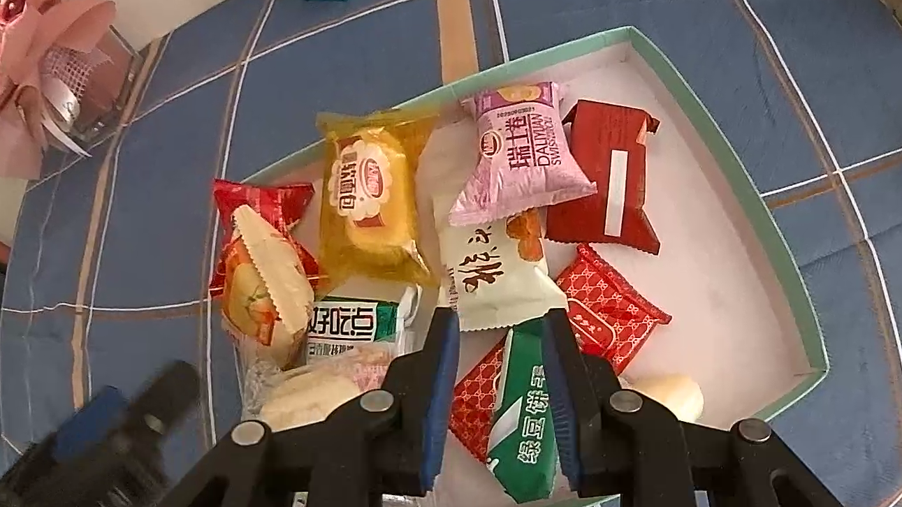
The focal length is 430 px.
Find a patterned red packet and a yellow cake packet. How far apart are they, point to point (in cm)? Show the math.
Patterned red packet: at (613, 318), depth ≈ 19.2 cm
Yellow cake packet: at (368, 204), depth ≈ 20.6 cm
Offset across the image ≈ 12.9 cm
Depth offset = 20.6 − 19.2 = 1.4 cm
Straight-line distance = √(offset across the image² + depth offset²) = √(12.9² + 1.4²) = 13.0 cm
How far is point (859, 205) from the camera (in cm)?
19.8
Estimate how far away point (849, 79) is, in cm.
23.2
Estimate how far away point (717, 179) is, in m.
0.216
